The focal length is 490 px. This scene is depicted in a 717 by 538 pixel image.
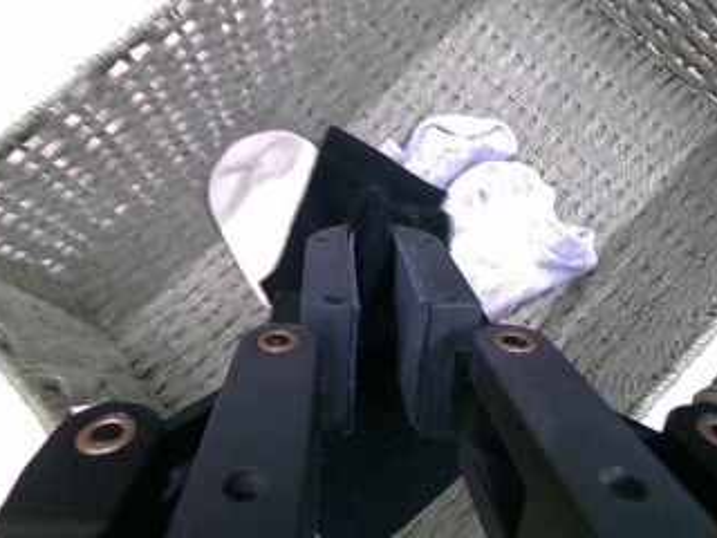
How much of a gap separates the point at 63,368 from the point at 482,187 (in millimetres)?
220

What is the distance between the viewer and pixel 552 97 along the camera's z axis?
0.315 meters

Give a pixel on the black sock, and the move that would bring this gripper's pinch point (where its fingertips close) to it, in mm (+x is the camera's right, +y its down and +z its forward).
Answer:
[373,211], offset (-2, -20, 1)

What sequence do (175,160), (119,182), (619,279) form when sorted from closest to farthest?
(119,182), (175,160), (619,279)

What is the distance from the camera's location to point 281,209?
0.285m

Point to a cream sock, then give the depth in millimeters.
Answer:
(256, 196), 285 millimeters

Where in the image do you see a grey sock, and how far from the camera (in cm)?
(503,220), 26.9 cm

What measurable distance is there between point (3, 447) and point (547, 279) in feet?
1.049

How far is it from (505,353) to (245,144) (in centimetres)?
23.8

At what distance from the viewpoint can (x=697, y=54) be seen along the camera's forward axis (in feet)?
0.982

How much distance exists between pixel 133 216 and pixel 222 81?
0.310 feet

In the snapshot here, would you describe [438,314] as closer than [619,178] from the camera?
Yes

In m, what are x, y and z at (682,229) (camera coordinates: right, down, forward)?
(0.194, -0.024, 0.298)

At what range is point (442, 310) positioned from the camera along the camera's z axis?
3.32 inches

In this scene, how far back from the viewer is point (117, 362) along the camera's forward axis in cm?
24.5

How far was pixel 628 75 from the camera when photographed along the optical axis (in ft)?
1.049

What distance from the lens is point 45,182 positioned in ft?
0.680

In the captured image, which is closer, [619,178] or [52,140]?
[52,140]

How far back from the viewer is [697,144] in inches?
12.23

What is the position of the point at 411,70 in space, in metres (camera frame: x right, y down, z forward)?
(0.034, -0.128, 0.315)
